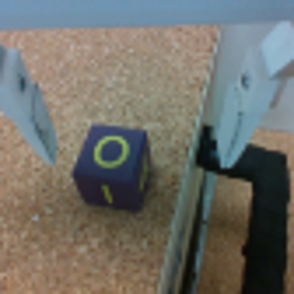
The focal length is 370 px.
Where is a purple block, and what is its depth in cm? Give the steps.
Location: (110, 169)
Opposite edges: (106, 203), (117, 127)
Size in the image = sqrt((117 - 106)**2 + (203 - 127)**2) = 77 px
Actual size ~ 4.4 cm
Distance from the camera = focal length * actual size / size in the image = 370 * 4.4 / 77 = 21.1 cm
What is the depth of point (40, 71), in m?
0.295
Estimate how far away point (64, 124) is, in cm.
26.0
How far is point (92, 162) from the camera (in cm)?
19.9
